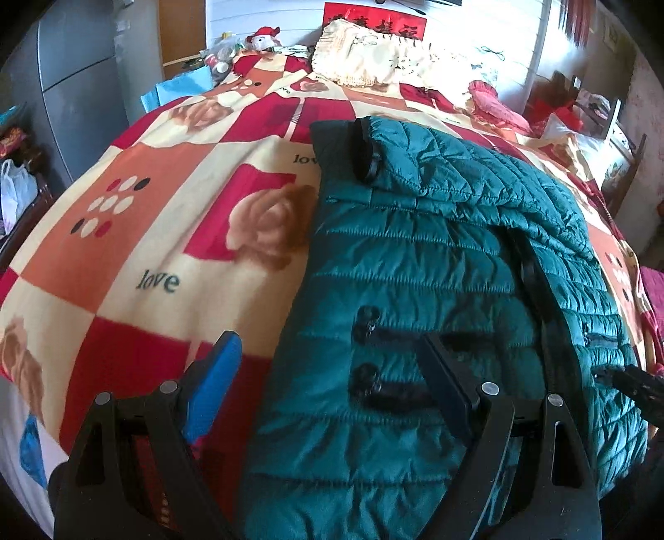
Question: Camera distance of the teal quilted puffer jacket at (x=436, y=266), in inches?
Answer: Around 8.0 inches.

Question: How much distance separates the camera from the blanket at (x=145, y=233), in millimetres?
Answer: Looks like 245 millimetres.

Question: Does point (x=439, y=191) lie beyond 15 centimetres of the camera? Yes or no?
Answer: Yes.

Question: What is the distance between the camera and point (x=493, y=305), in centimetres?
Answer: About 18.0 centimetres.

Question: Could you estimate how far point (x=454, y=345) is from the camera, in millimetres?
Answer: Roughly 162 millimetres from the viewpoint.

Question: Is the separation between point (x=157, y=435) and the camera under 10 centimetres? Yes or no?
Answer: Yes.

